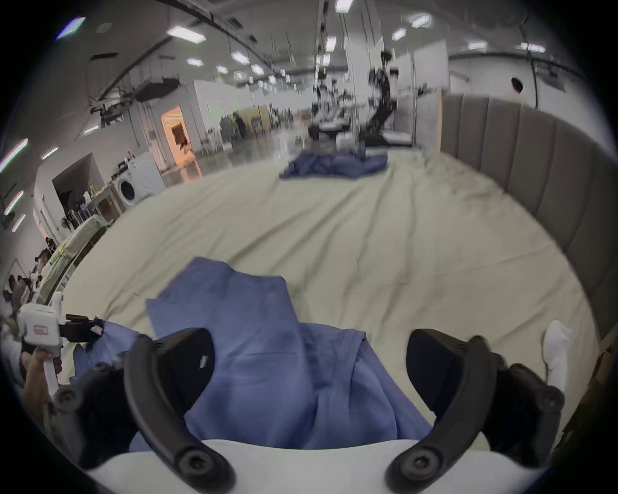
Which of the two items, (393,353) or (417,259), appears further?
(417,259)

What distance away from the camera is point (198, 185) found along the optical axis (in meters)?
0.73

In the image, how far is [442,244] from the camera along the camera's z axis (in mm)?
262

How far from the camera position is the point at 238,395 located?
14.0 cm

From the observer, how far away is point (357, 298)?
21.8 cm

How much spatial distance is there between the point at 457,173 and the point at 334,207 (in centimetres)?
54.8

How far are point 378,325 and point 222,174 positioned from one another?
0.89 m

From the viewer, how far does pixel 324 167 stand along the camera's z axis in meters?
0.54

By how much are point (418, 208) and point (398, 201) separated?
50 mm

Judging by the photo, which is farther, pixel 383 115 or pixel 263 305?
pixel 383 115

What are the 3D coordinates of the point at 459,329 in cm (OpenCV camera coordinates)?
(18.1, 9.8, 15.6)

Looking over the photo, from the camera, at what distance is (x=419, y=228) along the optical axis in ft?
0.99

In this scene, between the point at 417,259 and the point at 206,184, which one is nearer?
the point at 417,259

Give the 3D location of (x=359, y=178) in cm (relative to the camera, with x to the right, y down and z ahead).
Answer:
(14.9, -20.3, 50.2)

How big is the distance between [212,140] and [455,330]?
7.25m

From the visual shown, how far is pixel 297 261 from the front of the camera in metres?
0.28

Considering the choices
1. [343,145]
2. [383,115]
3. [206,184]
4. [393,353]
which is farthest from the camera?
[343,145]

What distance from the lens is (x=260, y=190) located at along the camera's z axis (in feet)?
1.72

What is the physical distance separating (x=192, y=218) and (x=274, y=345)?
0.45 metres

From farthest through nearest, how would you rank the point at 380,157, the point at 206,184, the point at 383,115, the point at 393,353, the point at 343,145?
1. the point at 343,145
2. the point at 383,115
3. the point at 206,184
4. the point at 380,157
5. the point at 393,353

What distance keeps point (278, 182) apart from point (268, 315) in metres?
0.46

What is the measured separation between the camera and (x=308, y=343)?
0.17 metres

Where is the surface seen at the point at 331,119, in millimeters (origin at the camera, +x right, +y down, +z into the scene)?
(508, -2824, 3393)
